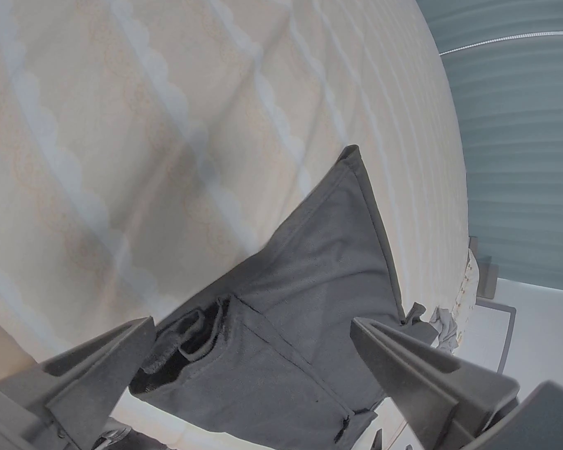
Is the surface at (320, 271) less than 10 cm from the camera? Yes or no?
No.

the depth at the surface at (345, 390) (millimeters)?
293 mm.

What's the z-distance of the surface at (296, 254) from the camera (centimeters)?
18.7 cm.

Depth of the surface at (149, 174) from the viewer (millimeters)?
110 mm.

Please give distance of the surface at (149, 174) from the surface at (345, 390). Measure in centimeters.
39.6 cm.

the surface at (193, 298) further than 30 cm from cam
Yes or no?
No.

